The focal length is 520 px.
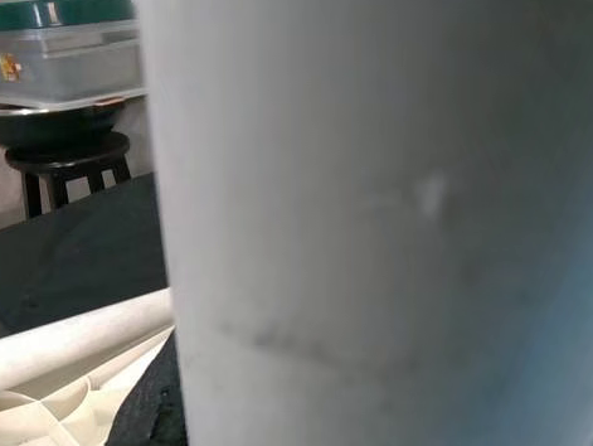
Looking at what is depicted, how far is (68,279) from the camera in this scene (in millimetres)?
558

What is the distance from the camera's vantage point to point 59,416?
33.5cm

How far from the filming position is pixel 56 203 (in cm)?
101.0

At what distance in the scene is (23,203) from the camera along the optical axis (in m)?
1.122

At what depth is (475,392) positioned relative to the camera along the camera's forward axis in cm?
5.4

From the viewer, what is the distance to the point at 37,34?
0.876 meters

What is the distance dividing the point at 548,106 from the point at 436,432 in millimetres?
35

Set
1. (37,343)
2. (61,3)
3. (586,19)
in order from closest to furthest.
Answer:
(586,19) → (37,343) → (61,3)

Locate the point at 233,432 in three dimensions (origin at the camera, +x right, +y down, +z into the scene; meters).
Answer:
(-0.008, 0.025, 0.060)

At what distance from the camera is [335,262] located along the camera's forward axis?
0.050 m

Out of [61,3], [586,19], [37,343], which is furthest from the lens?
[61,3]

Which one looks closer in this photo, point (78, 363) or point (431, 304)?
point (431, 304)

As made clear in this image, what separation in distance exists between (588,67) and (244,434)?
51 millimetres

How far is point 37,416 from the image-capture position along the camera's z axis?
1.037ft

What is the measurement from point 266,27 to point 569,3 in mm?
25

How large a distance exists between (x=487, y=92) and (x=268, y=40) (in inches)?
0.76

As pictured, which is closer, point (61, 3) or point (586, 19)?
point (586, 19)

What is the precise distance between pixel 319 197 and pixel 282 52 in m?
0.013

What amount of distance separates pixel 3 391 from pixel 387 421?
1.222 feet

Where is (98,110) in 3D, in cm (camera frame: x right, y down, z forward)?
(-37.4, -21.2, 96.0)

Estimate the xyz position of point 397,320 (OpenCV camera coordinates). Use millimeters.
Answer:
(10, 10, 50)

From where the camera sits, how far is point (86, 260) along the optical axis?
1.959ft

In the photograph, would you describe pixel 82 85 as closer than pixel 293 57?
No
